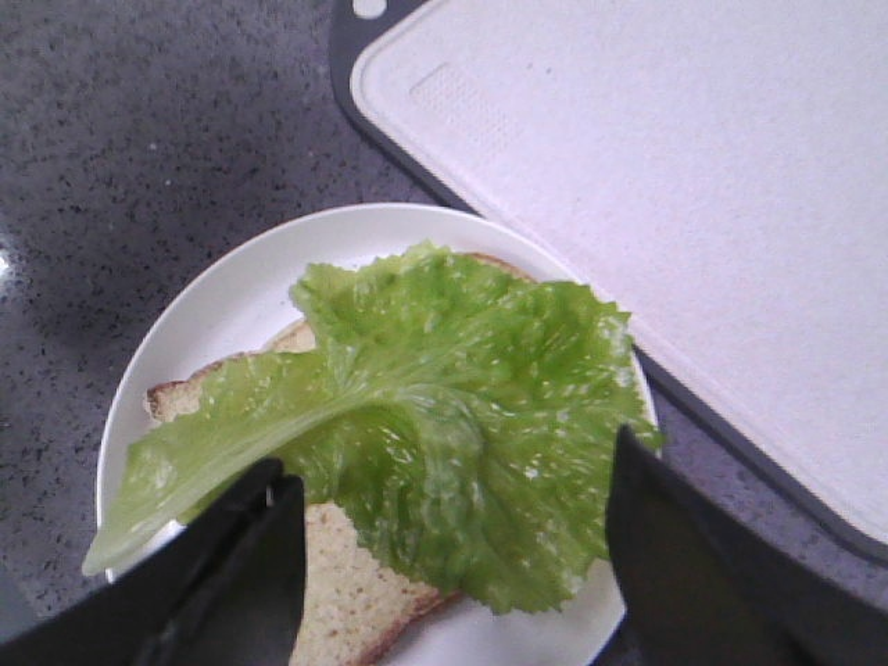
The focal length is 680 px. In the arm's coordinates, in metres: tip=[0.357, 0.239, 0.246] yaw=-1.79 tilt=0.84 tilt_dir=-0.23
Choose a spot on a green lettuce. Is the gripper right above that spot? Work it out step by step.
Green lettuce: pixel (461, 398)
Spot straight below the gripper: (454, 569)
Gap right in the image ≈ 0.002 m
Gap up in the image ≈ 0.049 m
Image right, in the arm's axes = (cos(yaw), sin(yaw)) = (cos(-1.79), sin(-1.79)) = (-0.217, -0.976)
Image up, in the arm's axes = (-sin(yaw), cos(yaw)) = (0.976, -0.217)
Move = gap right · image right + gap up · image up = 0.002 · (-0.217, -0.976) + 0.049 · (0.976, -0.217) = (0.047, -0.013) m
Target = tip + move = (0.357, 0.239) + (0.047, -0.013) = (0.404, 0.226) m
Length of the move = √(0.047² + (-0.013)²) = 0.049 m
Lined up (within 0.02 m)? 0.049 ≥ 0.02, so no
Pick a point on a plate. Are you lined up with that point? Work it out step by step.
Plate: pixel (236, 305)
Spot straight below the gripper: (454, 569)
Gap right in the image ≈ -0.079 m
Gap up in the image ≈ 0.099 m
Image right, in the arm's axes = (cos(yaw), sin(yaw)) = (cos(-1.79), sin(-1.79)) = (-0.217, -0.976)
Image up, in the arm's axes = (-sin(yaw), cos(yaw)) = (0.976, -0.217)
Move = gap right · image right + gap up · image up = -0.079 · (-0.217, -0.976) + 0.099 · (0.976, -0.217) = (0.114, 0.056) m
Target = tip + move = (0.357, 0.239) + (0.114, 0.056) = (0.471, 0.295) m
Length of the move = √(0.114² + 0.056²) = 0.127 m
Lined up (within 0.02 m)? 0.127 ≥ 0.02, so no
